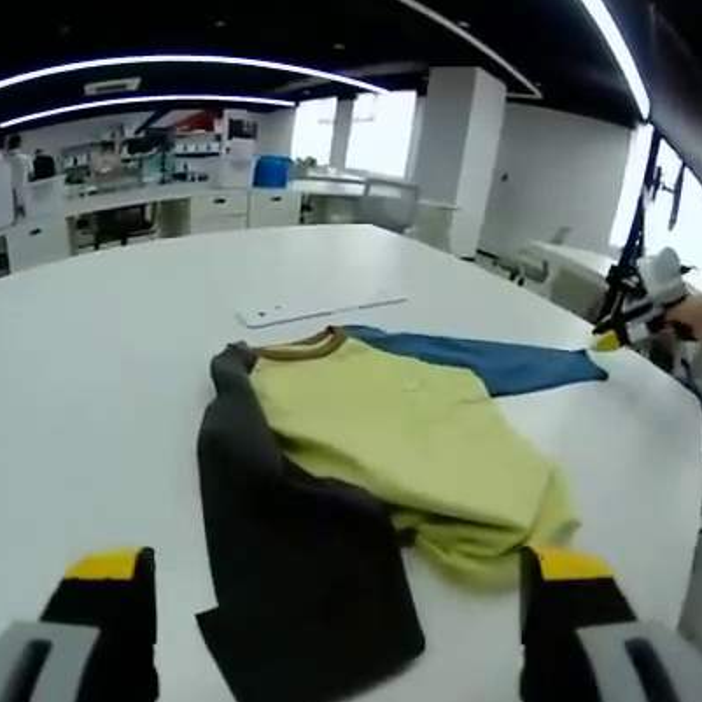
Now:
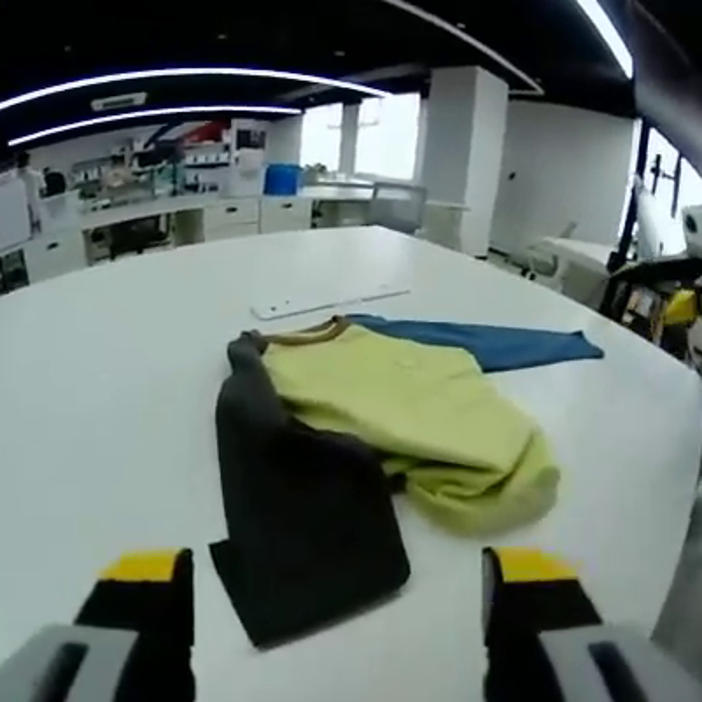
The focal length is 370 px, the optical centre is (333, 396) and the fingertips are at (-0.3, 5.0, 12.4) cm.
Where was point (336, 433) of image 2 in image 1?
[335, 477]
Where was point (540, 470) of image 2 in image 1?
[560, 523]
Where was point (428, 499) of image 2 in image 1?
[441, 558]
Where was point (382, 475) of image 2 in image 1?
[390, 528]
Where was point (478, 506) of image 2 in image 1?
[497, 567]
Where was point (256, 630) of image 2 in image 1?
out of view
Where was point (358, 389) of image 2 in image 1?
[358, 417]
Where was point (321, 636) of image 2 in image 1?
out of view
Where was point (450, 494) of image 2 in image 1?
[466, 553]
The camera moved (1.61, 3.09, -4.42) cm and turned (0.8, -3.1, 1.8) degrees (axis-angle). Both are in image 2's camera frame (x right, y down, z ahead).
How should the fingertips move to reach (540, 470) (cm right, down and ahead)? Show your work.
Same point in image 1: (560, 523)
Lens distortion: too large to triangulate
Estimated depth ≈ 24.9 cm
Right of the camera ≈ 15.9 cm
Down from the camera ≈ 5.7 cm
From the fingertips = (right, down, depth) − fingertips = (15.9, 5.7, 24.9) − (-0.3, 5.0, 12.4) = (16.2, 0.7, 12.5) cm
Between the fingers? no
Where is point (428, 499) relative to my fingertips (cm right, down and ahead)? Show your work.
Same point in image 1: (441, 558)
Lens distortion: too large to triangulate
Estimated depth ≈ 25.6 cm
Right of the camera ≈ 6.9 cm
Down from the camera ≈ 7.5 cm
From the fingertips = (right, down, depth) − fingertips = (6.9, 7.5, 25.6) − (-0.3, 5.0, 12.4) = (7.2, 2.5, 13.2) cm
Between the fingers? no
